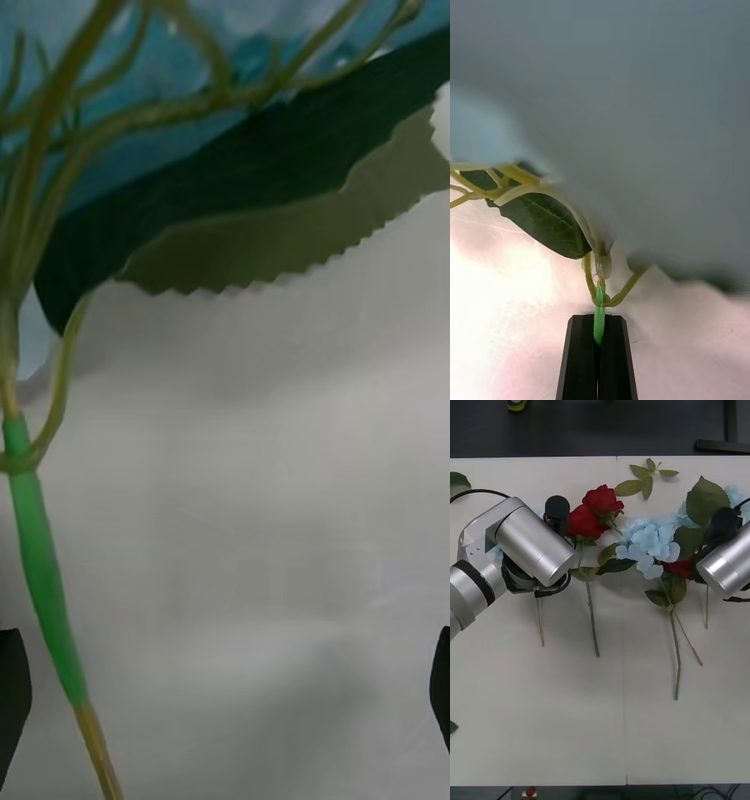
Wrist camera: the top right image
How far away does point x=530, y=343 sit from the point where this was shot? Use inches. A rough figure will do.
The depth of point x=530, y=343 is 5 inches.
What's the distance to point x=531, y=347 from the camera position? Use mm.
Relative to the camera, point x=531, y=347 sits at a depth of 117 millimeters.
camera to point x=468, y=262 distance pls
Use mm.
The camera is separated from point x=468, y=262 by 113 millimeters.
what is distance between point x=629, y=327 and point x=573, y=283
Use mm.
Taking depth into account, point x=629, y=327 and point x=573, y=283 are 32 millimeters apart.
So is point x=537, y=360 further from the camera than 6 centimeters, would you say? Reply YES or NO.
YES
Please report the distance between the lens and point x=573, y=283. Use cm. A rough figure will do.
The z-distance from the camera to point x=573, y=283 is 11 centimeters.
